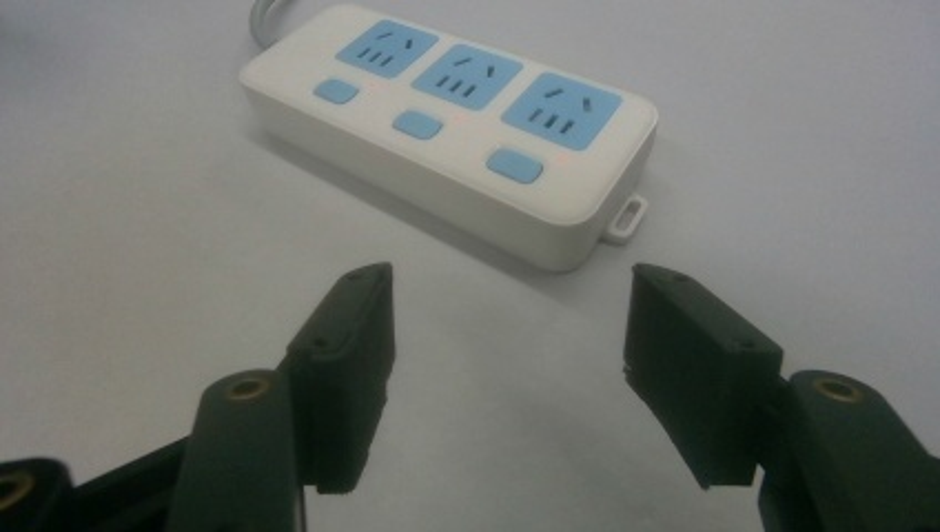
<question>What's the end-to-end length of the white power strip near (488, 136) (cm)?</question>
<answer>Approximately 17.6cm.</answer>
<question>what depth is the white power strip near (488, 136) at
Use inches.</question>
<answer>Approximately 6.7in.</answer>
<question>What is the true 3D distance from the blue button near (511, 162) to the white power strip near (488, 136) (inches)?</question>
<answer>Approximately 0.6in.</answer>
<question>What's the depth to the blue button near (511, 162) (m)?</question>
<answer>Approximately 0.163m.</answer>
